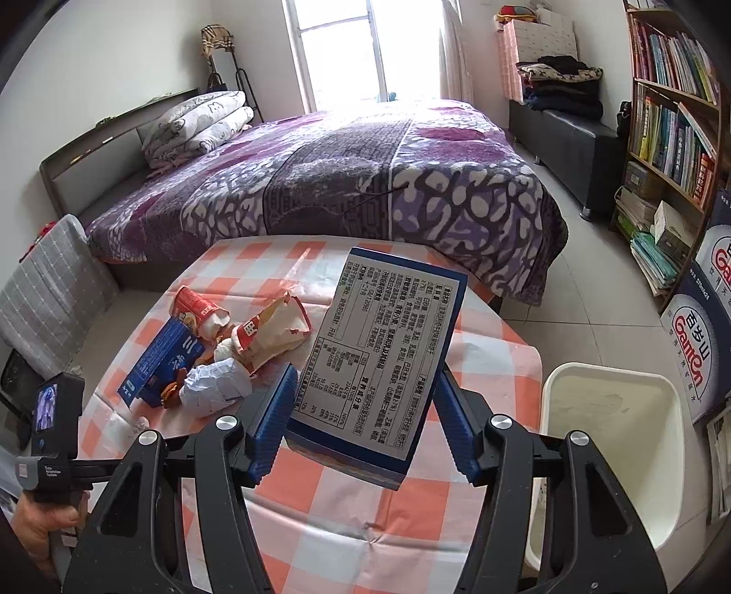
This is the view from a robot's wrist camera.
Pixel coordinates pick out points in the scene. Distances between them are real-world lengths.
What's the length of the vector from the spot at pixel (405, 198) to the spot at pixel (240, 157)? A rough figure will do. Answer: 70 centimeters
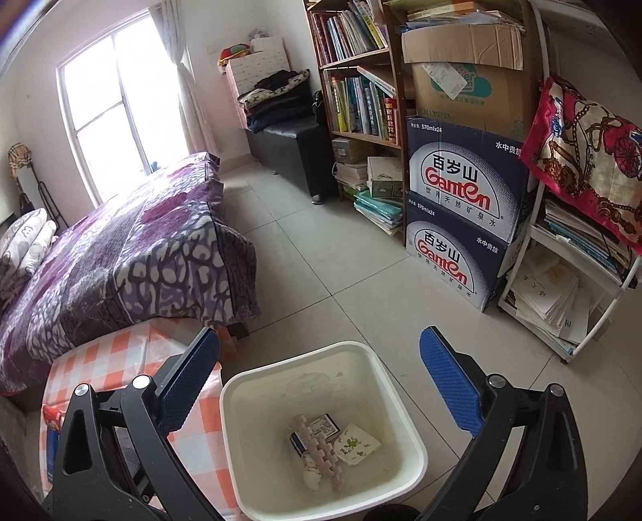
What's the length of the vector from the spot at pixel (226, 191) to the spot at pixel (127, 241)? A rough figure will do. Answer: 129 centimeters
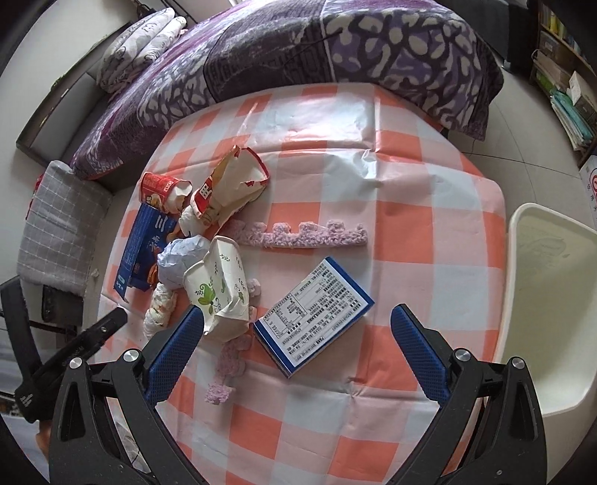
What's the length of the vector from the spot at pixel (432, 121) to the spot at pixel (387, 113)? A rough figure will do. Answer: 14 centimeters
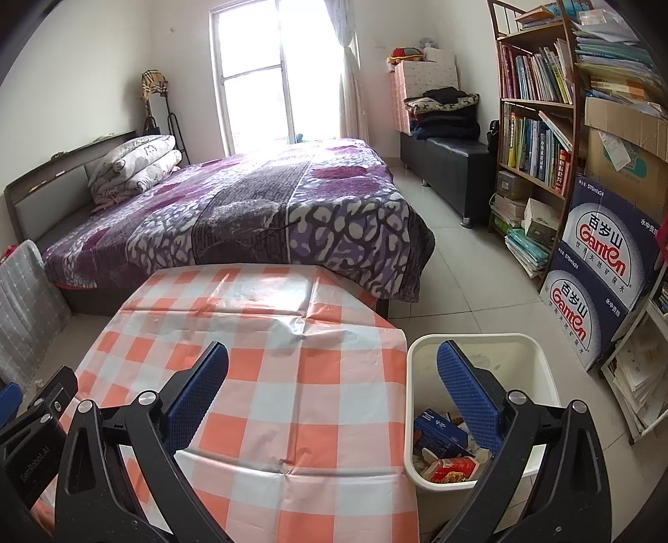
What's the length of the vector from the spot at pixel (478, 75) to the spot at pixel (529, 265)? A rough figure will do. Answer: 141 centimeters
